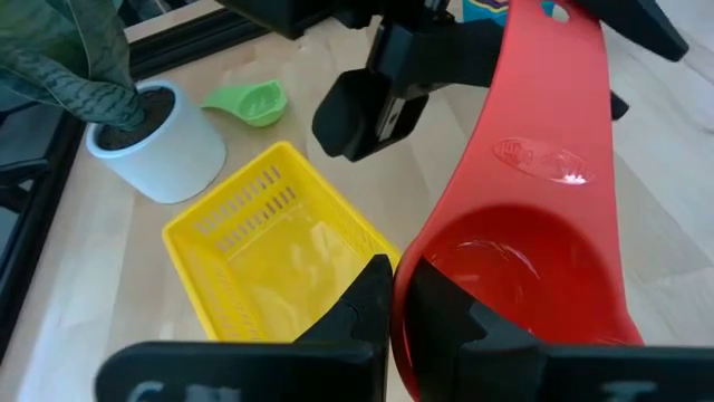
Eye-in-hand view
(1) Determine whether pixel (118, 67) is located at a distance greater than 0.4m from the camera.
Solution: No.
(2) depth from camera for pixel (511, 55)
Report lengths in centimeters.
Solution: 9.9cm.
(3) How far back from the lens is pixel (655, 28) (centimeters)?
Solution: 10.4cm.
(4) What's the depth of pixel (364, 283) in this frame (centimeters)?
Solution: 8.4cm.
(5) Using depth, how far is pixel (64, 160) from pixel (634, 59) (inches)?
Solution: 23.8in.
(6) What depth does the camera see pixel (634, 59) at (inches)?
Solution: 12.2in.
